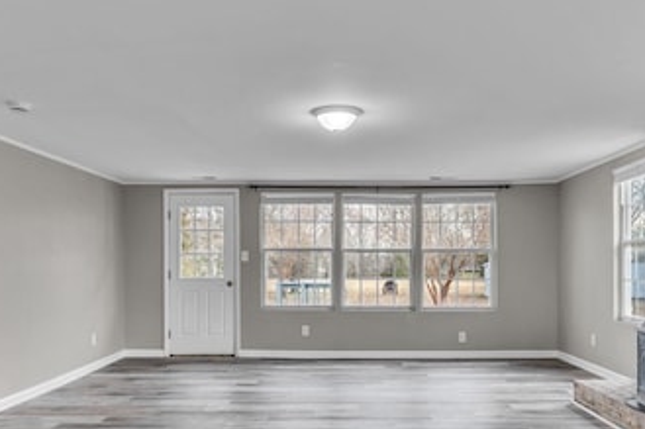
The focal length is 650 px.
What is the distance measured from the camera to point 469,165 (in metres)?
7.15

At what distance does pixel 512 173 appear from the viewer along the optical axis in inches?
305

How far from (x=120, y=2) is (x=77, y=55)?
0.83 m

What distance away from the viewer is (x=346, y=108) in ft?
14.9

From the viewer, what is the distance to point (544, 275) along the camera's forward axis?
8.42 m

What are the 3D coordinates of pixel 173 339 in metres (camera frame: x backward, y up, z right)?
(-8.51, -1.67, -1.97)

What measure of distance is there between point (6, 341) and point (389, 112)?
3.82 meters

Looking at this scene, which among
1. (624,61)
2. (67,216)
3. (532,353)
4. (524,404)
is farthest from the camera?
(532,353)

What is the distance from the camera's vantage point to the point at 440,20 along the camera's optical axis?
3029 mm

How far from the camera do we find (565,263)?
26.6 feet

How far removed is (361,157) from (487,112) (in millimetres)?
2005

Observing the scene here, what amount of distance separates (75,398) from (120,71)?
11.4ft

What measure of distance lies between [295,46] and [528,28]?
3.71 ft

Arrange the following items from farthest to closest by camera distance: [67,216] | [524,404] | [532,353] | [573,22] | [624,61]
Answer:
[532,353], [67,216], [524,404], [624,61], [573,22]

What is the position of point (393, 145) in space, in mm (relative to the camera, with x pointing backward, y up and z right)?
(-6014, 613, 650)

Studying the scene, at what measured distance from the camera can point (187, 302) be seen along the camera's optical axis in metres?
8.55

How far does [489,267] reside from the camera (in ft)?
27.9

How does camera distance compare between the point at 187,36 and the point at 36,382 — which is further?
the point at 36,382

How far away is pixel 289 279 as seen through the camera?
339 inches

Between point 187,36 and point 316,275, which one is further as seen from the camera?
point 316,275

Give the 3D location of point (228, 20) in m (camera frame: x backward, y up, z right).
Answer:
(-3.03, 0.87, -0.42)

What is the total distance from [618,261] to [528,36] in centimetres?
411

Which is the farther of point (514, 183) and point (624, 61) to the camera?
point (514, 183)
